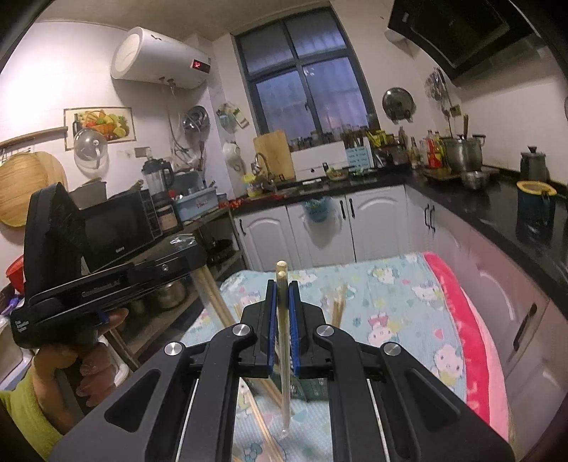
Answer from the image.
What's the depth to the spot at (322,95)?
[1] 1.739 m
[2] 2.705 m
1
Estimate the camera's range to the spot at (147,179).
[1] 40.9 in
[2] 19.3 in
1
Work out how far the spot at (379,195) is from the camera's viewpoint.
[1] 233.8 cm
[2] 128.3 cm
2
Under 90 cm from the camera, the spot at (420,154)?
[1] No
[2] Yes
1
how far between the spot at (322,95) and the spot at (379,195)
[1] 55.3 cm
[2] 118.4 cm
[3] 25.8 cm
2
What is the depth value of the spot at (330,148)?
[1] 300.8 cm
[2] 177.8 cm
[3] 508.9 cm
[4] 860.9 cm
2
